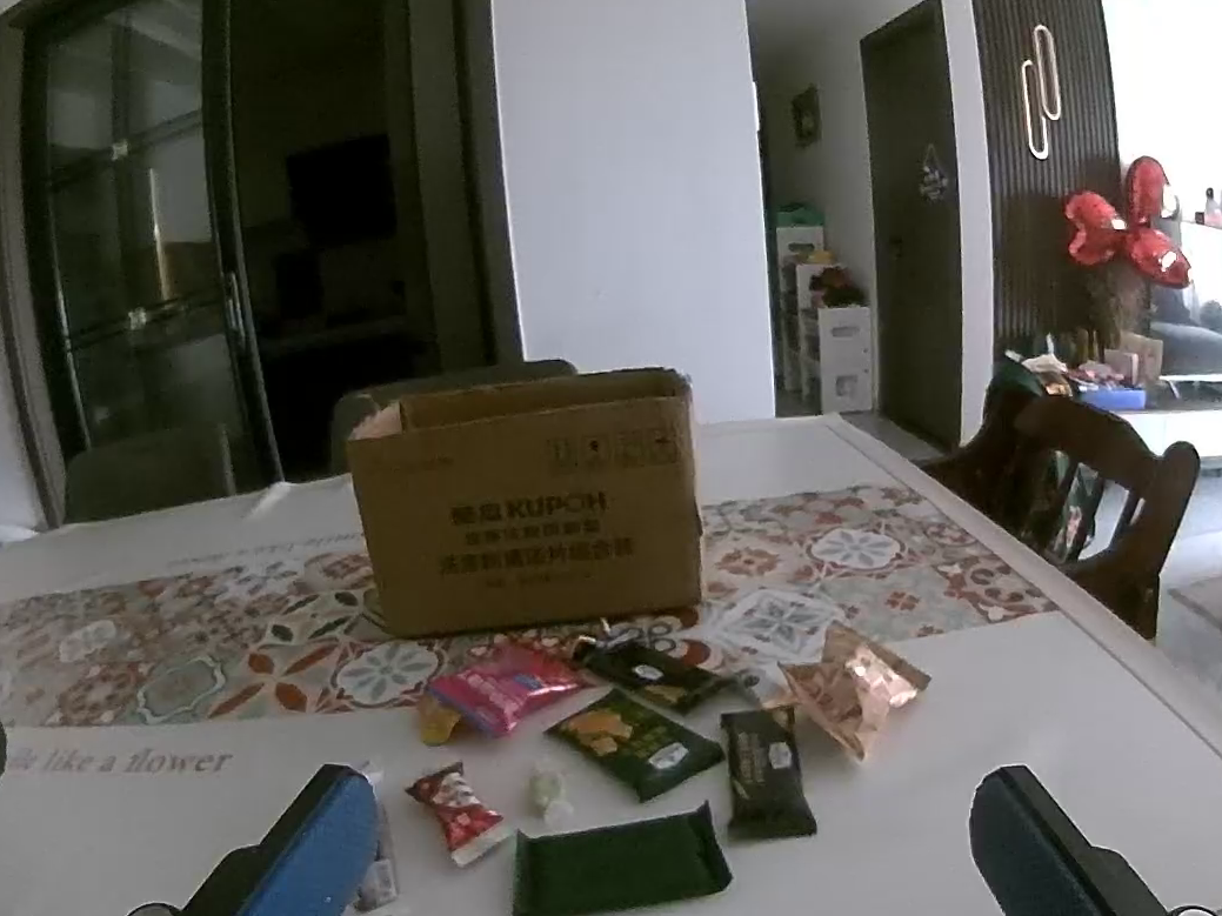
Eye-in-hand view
the cardboard box at pixel (529, 500) width estimate: 224 mm
camera range to the dark green packet at pixel (620, 733): 373 mm
the green cracker packet at pixel (634, 664) distance from the cardboard box at pixel (529, 500): 126 mm
estimated depth of the cardboard box at pixel (529, 500): 462 mm
